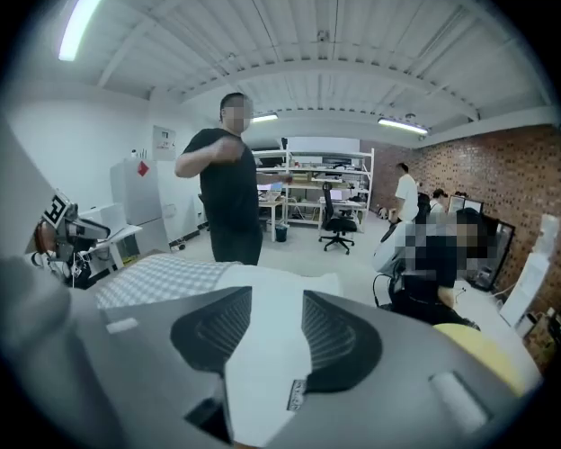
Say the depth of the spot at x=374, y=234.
Approx. 3.00 meters
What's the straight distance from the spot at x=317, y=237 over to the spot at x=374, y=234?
Approx. 1.55 meters
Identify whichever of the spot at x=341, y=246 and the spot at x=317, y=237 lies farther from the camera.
The spot at x=317, y=237
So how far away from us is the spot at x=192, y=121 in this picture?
Approx. 2.24 meters
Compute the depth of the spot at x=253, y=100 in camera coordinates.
Approx. 2.32 meters
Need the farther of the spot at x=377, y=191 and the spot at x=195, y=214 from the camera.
The spot at x=377, y=191
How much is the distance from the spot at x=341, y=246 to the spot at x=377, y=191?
Approx. 4.66 meters
